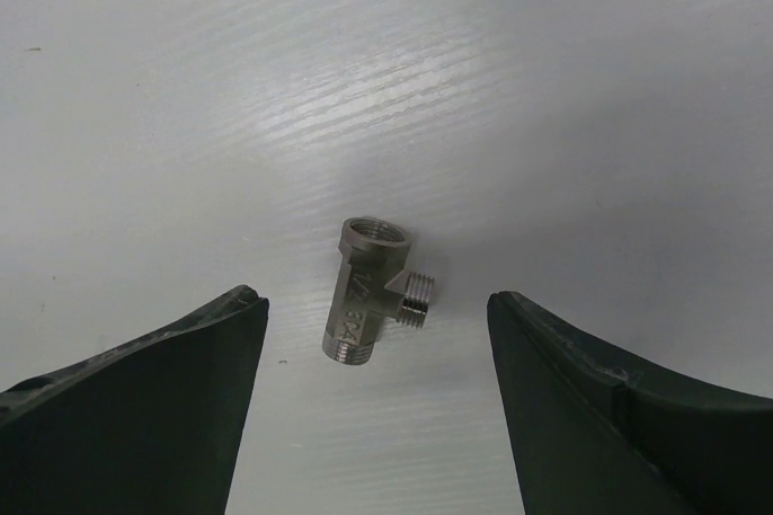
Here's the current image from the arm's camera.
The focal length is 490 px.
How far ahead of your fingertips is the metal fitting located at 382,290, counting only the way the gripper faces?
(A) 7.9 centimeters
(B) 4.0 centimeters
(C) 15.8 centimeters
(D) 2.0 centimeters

D

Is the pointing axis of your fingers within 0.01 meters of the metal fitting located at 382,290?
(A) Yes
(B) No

B

